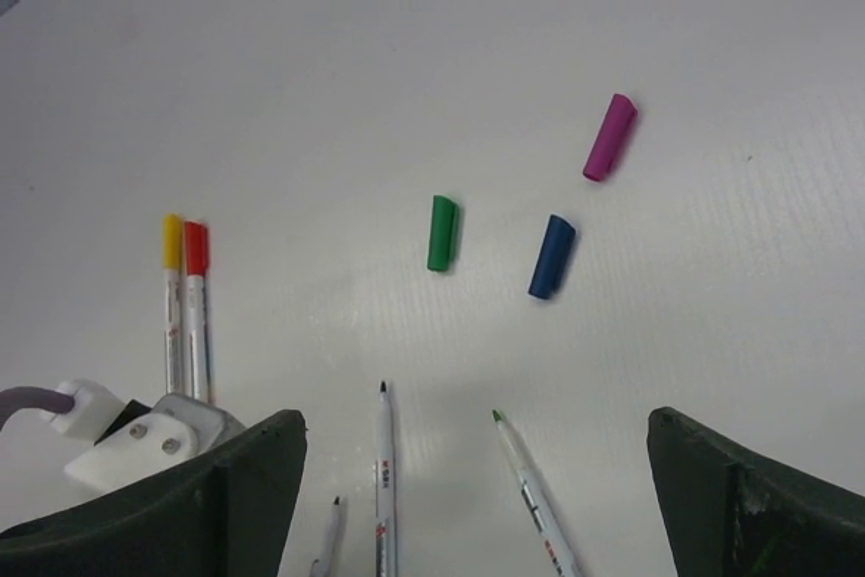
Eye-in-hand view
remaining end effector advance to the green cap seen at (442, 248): 16.6 cm
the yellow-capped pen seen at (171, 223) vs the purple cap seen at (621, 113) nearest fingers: the purple cap
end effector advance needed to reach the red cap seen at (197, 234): 25.0 cm
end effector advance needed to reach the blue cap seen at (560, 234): 14.8 cm
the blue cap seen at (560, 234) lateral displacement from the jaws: right: 4.2 cm
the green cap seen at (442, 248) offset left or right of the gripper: left: 1.9 cm
